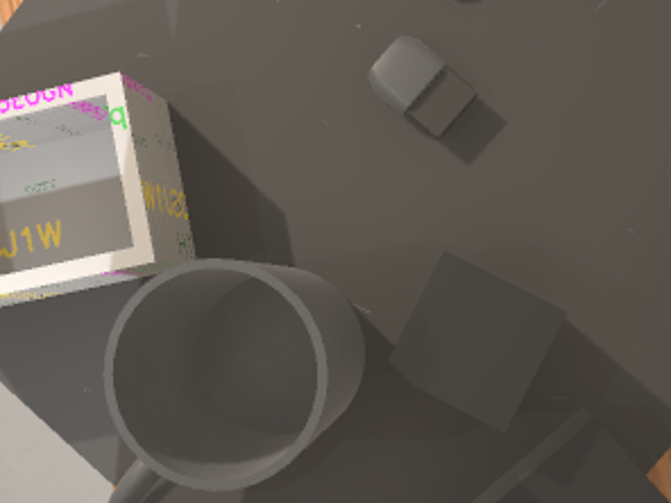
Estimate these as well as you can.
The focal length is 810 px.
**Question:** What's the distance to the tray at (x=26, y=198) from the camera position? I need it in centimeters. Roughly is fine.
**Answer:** 35 centimeters

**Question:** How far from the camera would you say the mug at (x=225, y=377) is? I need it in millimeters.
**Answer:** 327 millimeters

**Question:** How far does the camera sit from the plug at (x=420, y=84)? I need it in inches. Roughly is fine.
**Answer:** 12 inches

